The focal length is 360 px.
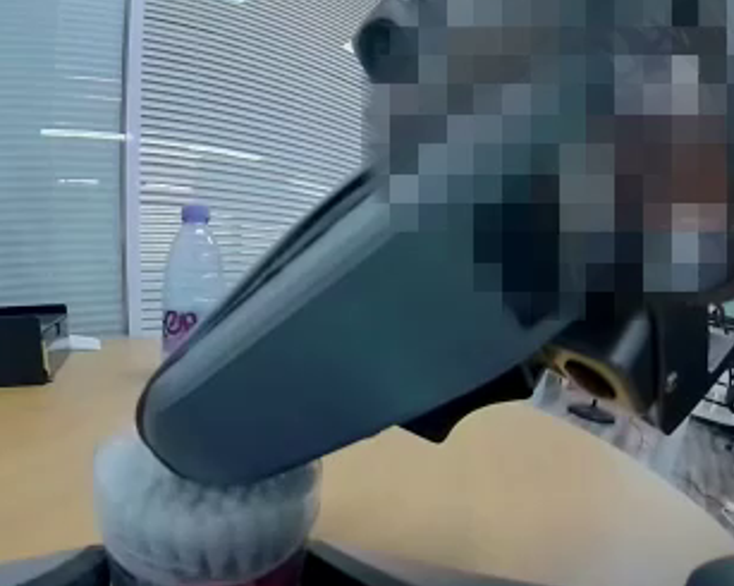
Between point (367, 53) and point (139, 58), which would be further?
point (139, 58)

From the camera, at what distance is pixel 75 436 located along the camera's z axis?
185 mm

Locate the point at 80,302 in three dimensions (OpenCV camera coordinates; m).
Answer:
(-0.589, -0.006, 0.600)

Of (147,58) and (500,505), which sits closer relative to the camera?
(500,505)

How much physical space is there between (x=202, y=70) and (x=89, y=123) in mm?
330

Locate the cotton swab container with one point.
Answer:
[204, 570]

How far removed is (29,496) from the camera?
11.1 centimetres

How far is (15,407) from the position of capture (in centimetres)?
20.3

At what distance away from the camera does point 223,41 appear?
0.863m

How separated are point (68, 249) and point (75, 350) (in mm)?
278

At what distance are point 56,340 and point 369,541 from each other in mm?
438

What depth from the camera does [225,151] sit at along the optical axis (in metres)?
0.876

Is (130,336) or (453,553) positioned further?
(130,336)

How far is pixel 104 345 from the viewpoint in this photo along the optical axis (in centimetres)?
51.0

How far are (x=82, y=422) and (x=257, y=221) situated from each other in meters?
0.805

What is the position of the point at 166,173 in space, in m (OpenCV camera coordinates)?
(-0.437, -0.302, 0.753)

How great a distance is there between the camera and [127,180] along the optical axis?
0.670m

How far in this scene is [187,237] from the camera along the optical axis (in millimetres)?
349
